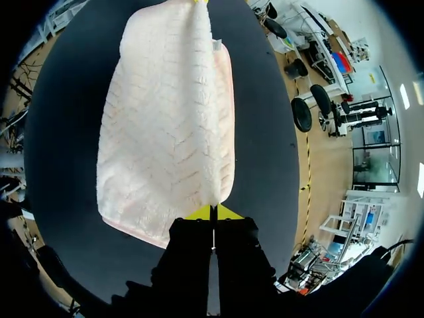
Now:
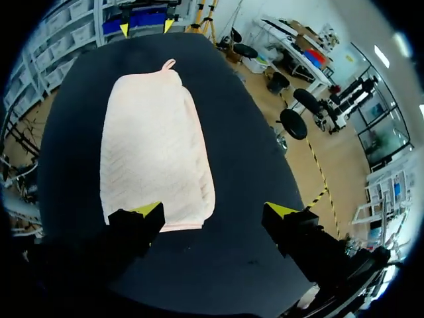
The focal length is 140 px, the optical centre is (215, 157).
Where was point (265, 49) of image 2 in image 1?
[294, 33]
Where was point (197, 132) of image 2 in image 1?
[229, 103]
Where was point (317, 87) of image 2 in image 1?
[334, 89]
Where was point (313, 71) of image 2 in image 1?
[336, 74]
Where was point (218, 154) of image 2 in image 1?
[245, 133]
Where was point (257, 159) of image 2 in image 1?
[277, 149]
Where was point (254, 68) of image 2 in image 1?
[277, 47]
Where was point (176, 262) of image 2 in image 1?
hidden
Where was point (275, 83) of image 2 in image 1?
[293, 68]
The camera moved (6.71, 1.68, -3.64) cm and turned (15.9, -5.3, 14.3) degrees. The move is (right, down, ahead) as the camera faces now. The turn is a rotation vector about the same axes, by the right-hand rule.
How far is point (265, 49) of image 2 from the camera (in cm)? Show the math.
Match in image 1: (294, 33)
Lens distortion: too large to triangulate
Estimated depth ≈ 180.3 cm
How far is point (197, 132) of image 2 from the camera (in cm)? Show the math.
Match in image 1: (229, 103)
Lens distortion: small
Without the rotation = (229, 103) rotated by (-15.9, 5.3, -14.3) degrees = (232, 140)
Parallax in x = 232 - 197 = 35 px
Pixels from centre = 232 - 215 = 17 px
Depth = (focal length * move right - pixels from centre * move ahead) / parallax = (140 * 6.71 - 17 * (-3.64)) / 35 = (939.4 - (-61.88)) / 35 = 1001.28 / 35 = 28.6 cm
